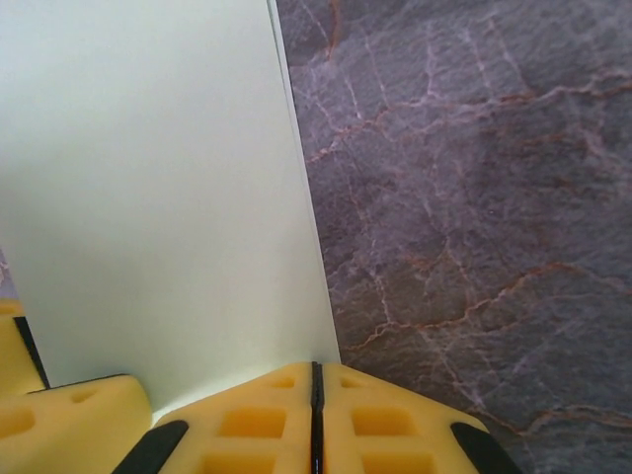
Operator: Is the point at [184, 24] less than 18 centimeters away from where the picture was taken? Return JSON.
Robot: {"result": true}
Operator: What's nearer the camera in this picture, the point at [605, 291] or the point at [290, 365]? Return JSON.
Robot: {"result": "point at [605, 291]"}
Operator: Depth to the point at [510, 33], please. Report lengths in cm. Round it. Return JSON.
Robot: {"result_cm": 6}
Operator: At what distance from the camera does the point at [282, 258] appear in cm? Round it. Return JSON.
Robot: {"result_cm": 9}
